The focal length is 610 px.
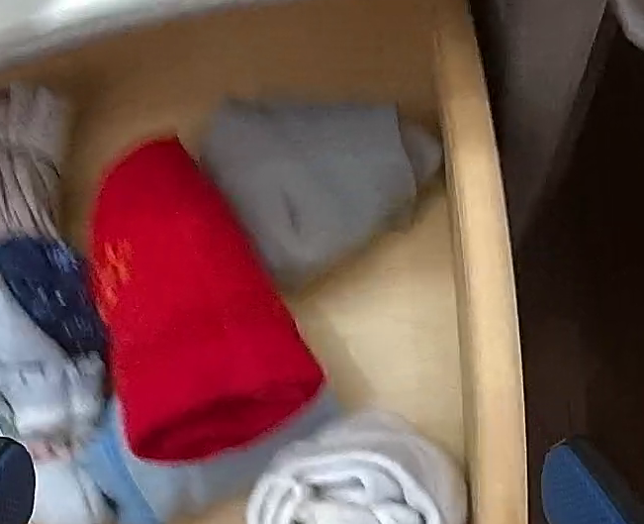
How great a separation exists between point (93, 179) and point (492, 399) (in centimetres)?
21.6

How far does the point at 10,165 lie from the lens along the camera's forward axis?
0.821 ft

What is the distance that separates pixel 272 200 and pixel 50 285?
10.0 cm

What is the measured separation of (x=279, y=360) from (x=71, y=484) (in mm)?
99

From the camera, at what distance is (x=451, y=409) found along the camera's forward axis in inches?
9.36

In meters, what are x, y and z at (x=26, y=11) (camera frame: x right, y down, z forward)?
(-0.098, -0.085, 0.173)

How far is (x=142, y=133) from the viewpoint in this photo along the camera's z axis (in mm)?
286

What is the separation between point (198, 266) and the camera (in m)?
0.206

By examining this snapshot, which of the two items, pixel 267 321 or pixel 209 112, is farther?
pixel 209 112

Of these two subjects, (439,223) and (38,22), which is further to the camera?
(439,223)

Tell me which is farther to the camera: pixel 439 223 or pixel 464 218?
pixel 439 223

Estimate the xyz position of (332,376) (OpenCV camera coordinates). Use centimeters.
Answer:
(0.5, 4.8, 24.9)

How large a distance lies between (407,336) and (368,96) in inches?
4.38

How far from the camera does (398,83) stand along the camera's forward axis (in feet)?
0.900

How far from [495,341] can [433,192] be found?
99mm

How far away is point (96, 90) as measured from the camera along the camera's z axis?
299mm

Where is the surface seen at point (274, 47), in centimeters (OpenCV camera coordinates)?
(-2.3, -10.7, 28.7)

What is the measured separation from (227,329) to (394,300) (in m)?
0.083

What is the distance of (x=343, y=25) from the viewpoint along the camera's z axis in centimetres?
28.5

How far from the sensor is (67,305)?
0.232m

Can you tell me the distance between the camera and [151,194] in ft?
0.719
